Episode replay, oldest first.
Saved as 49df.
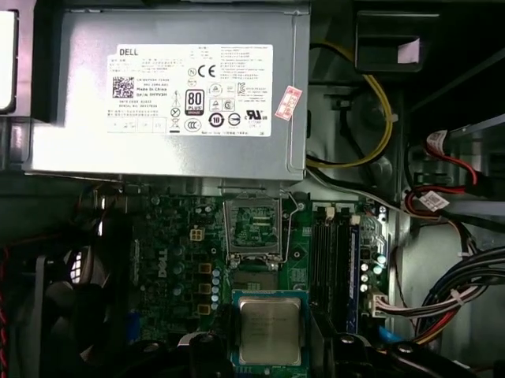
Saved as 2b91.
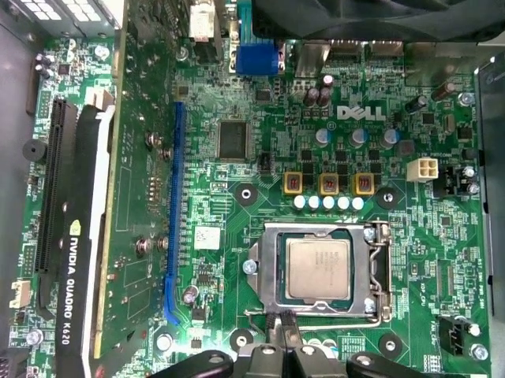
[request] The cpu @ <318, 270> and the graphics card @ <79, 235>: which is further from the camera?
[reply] the cpu
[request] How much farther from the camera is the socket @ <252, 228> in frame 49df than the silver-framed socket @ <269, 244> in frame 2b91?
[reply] 0.122 metres
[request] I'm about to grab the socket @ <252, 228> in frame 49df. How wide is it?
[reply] approx. 0.049 metres
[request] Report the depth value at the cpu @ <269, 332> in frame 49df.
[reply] approx. 0.151 metres
